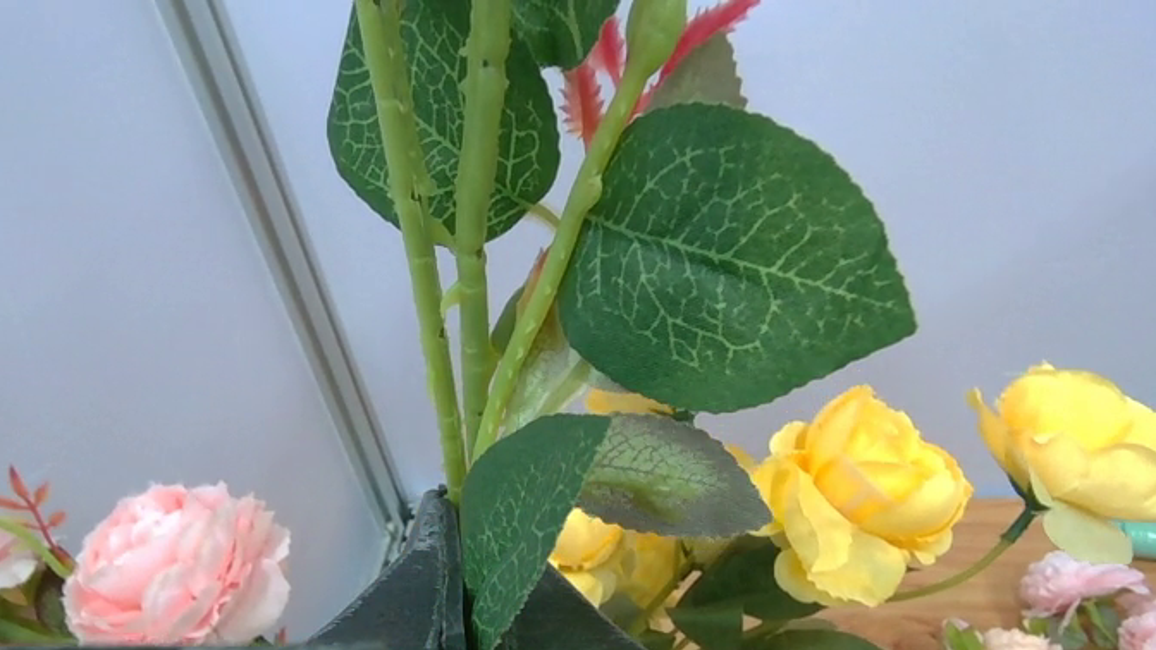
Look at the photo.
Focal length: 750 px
Operator: If the yellow bloom at column 864, row 489 tows the pink bloom at column 179, row 583 behind it, which way is the pair heading in the image, right or left?
1) right
2) left
Robot: 1)
Operator: To slide the yellow bloom at column 864, row 489 away from the centre of the photo, which side of it should I push, left or right?
1) right
2) left
Robot: 2)
